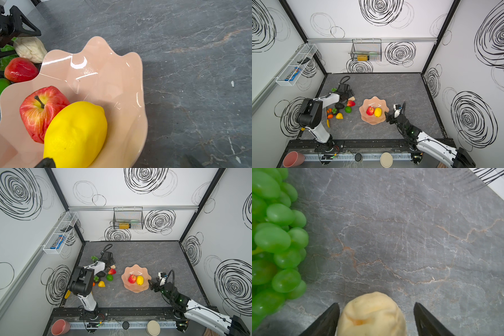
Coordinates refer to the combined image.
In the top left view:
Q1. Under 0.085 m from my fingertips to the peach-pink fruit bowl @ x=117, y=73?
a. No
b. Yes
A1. a

